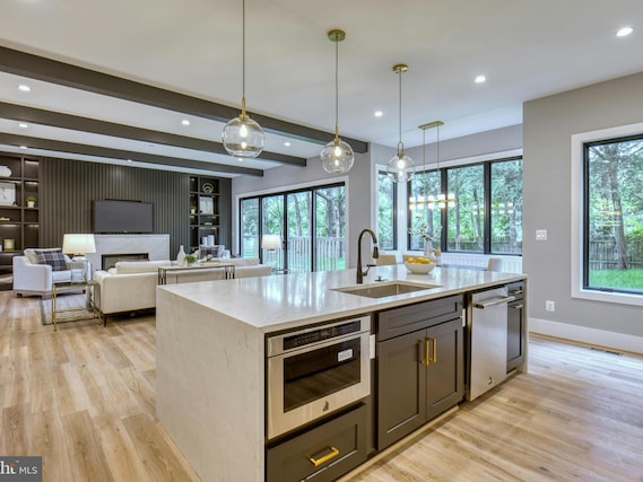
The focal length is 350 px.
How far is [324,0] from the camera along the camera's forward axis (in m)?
2.54

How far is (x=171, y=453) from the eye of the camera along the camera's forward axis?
1.98 meters

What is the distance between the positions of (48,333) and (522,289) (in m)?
5.21

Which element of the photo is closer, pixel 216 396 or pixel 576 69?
pixel 216 396

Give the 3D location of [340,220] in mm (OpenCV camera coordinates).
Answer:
(398, -420, 7293)

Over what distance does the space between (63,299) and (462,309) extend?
273 inches

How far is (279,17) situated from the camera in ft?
8.94

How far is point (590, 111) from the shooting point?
3899 mm

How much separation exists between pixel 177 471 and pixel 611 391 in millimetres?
3126

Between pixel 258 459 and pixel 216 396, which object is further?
pixel 216 396

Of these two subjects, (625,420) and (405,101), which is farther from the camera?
(405,101)

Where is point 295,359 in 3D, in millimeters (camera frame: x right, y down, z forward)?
(-108, 495, 1481)

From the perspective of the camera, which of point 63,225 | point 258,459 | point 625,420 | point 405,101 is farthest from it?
point 63,225

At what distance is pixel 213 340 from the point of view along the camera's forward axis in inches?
64.7

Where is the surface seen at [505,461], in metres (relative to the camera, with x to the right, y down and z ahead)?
(1.00, 1.19, 1.90)

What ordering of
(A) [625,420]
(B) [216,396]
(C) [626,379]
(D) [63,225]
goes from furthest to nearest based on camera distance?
(D) [63,225] > (C) [626,379] > (A) [625,420] > (B) [216,396]

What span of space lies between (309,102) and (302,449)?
4.03m

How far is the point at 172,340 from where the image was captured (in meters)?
2.06

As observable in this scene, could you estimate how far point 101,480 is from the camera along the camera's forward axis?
5.77ft

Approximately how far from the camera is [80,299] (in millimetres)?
6433

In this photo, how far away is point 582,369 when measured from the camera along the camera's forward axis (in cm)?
316

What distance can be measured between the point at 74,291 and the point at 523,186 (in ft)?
26.7

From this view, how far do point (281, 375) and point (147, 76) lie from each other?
3.68 metres
